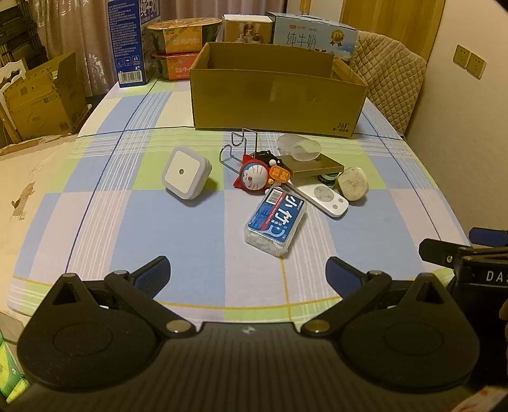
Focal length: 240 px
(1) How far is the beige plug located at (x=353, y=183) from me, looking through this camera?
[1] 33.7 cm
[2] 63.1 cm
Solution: [1]
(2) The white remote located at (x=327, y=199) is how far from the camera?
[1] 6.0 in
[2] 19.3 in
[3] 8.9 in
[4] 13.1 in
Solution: [4]
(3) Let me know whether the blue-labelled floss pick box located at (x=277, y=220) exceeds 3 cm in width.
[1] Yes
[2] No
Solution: [1]
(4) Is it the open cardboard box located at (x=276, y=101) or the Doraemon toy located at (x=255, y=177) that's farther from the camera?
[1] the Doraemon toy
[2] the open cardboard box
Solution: [2]
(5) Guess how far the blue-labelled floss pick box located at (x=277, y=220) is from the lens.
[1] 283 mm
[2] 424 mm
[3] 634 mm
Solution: [1]
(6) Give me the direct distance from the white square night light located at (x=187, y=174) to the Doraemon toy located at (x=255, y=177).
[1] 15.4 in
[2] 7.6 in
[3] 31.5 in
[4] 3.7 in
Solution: [4]
